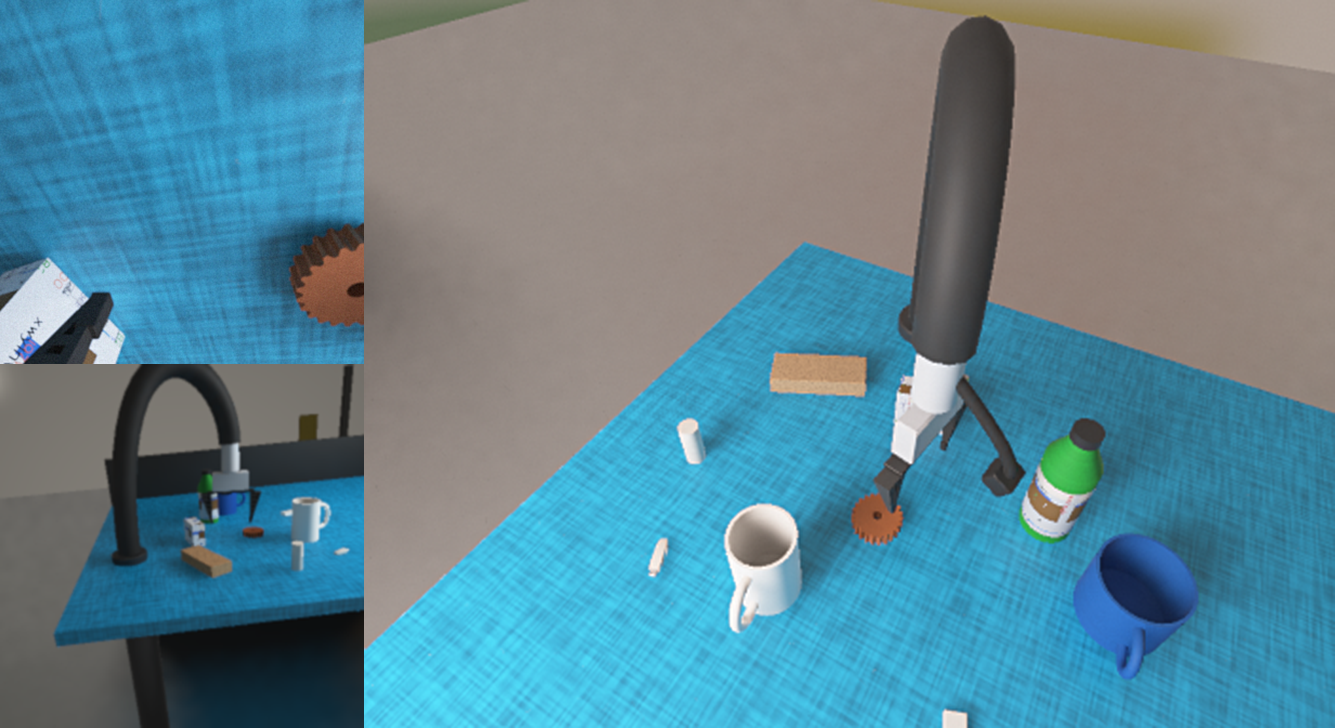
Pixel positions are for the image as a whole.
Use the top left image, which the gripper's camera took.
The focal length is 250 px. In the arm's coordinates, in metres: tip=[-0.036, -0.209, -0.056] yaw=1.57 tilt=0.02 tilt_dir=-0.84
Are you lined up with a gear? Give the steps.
Gear: at (351, 266)
Where the gripper would land: (235, 244)
Error right in the image ~ 0.051 m
Error up in the image ~ 0.001 m
Image right, in the arm's axes = (cos(yaw), sin(yaw)) = (cos(1.57), sin(1.57)) = (0.001, 1.000)
Image up, in the arm's axes = (-sin(yaw), cos(yaw)) = (-1.000, 0.001)
Move = error right * image right + error up * image up = 0.051 * (0.001, 1.000) + 0.001 * (-1.000, 0.001) = (-0.001, 0.051) m
New position = tip + move = (-0.036, -0.209) + (-0.001, 0.051) = (-0.037, -0.158) m
Length of the move = sqrt((-0.001)**2 + 0.051**2) = 0.051 m
Lined up (within 0.02 m)? 0.051 >= 0.02, so no
